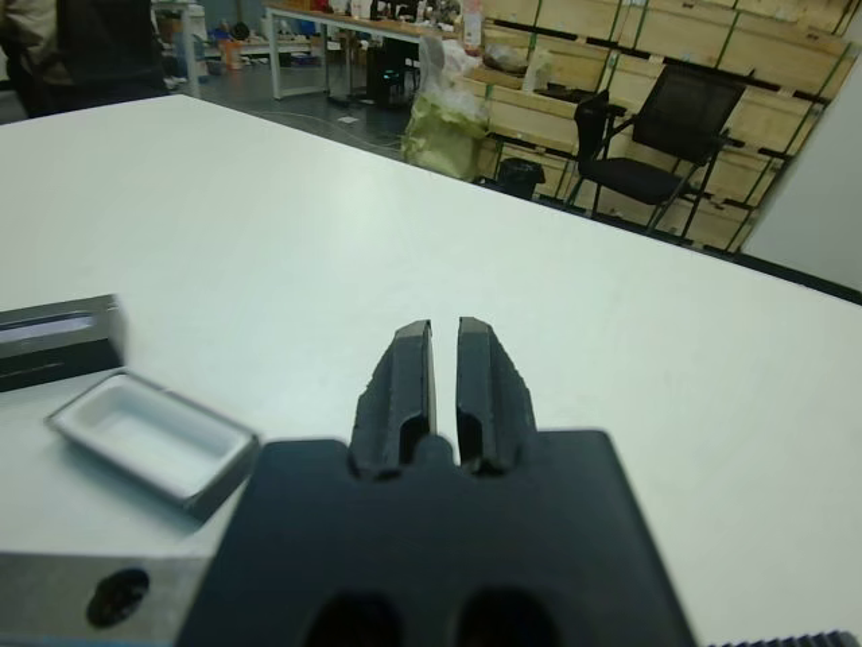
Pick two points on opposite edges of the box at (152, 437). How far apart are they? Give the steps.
Actual size ~ 4.9 cm
Edges: (131, 472), (179, 395)
Apparent size = sqrt((179 - 131)**2 + (472 - 395)**2) = 91 px
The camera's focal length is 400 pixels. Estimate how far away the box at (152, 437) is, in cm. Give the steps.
Depth = focal length * actual size / apparent size = 400 * 4.9 / 91 = 21.5 cm
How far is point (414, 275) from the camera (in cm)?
41.3
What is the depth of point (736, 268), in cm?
53.4
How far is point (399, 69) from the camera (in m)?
3.557
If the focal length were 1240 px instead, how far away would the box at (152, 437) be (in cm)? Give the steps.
Depth = focal length * actual size / apparent size = 1240 * 4.9 / 91 = 66.8 cm
